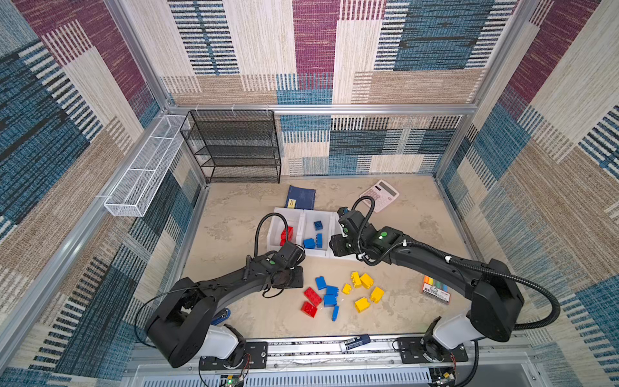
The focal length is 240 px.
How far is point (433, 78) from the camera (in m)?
0.894
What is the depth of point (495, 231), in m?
0.893
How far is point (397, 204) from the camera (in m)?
1.117
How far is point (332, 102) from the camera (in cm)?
96.0
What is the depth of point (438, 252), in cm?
51.9
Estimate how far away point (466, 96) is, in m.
0.954
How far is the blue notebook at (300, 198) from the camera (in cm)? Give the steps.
Real size: about 12.7 cm
Edges: (287, 196), (314, 200)
Apparent size = sqrt((314 - 287)^2 + (200 - 196)^2) = 27 px
Depth = focal length * real size / apparent size = 240 * 12.7 / 27 = 112.9 cm
